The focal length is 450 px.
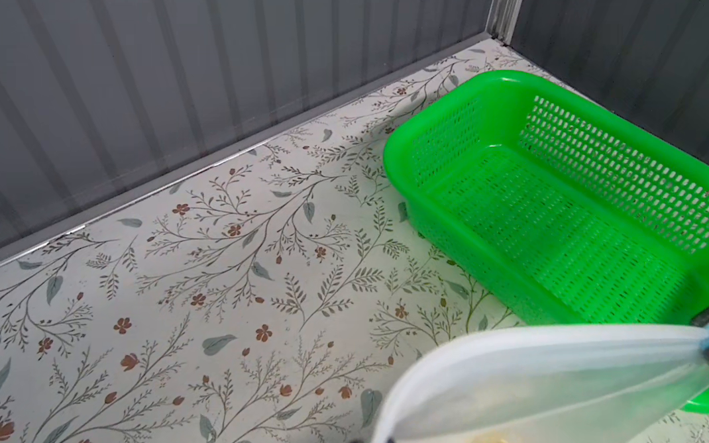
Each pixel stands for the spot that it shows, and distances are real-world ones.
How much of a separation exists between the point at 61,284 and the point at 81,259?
0.101 feet

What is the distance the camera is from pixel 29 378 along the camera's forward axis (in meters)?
0.429

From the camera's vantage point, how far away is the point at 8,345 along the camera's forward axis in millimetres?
447

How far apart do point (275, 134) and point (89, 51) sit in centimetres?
24.6

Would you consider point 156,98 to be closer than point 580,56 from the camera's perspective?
Yes

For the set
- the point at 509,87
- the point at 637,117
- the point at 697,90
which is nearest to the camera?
the point at 509,87

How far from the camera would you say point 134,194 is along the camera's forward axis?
1.866ft

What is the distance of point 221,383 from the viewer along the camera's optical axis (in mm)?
428

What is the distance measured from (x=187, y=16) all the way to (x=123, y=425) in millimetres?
398

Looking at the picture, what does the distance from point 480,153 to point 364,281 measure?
24.9 cm

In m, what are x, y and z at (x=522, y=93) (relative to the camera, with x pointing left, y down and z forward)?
(-0.218, -0.156, 0.569)

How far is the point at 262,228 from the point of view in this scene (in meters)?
0.536

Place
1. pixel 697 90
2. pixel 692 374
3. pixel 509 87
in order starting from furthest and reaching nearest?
pixel 697 90 > pixel 509 87 > pixel 692 374

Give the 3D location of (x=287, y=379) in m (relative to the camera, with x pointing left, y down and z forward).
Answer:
(0.063, 0.139, 0.430)

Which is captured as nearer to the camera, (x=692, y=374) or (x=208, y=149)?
(x=692, y=374)

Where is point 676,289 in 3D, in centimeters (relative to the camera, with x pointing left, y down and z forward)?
(-35.8, 7.0, 48.6)

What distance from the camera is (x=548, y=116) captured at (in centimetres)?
56.2

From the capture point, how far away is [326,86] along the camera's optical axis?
694 millimetres

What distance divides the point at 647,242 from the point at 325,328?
0.391 meters

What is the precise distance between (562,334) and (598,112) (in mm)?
476

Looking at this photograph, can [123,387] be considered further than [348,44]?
No

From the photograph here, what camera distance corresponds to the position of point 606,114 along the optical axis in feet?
1.693

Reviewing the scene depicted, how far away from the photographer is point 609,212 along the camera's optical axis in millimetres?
549
